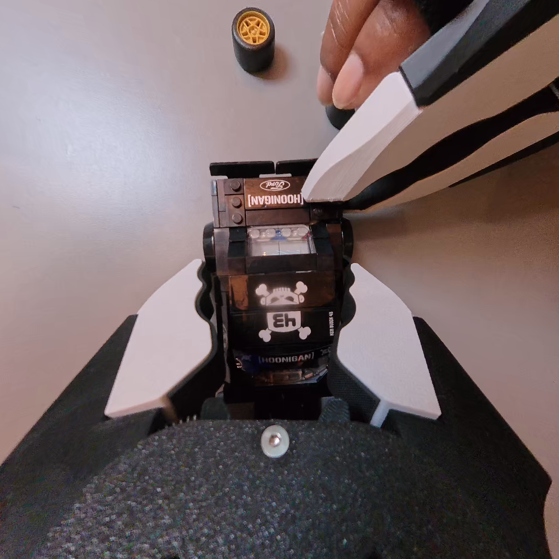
Operator: Estimate how far from the lens point <514, 194> is. Use cm. Digits only.
Robot: 15.6
Operator: Okay, point <307, 236> versus point <387, 422>: which one's closer to the camera?
Robot: point <387, 422>
Operator: In this picture, how far from the camera is point <502, 277>? Use cm. Digits only.
Robot: 15.7
Operator: Of the two, point <547, 405> and point <160, 383>, which is closest to the camera?
Robot: point <160, 383>
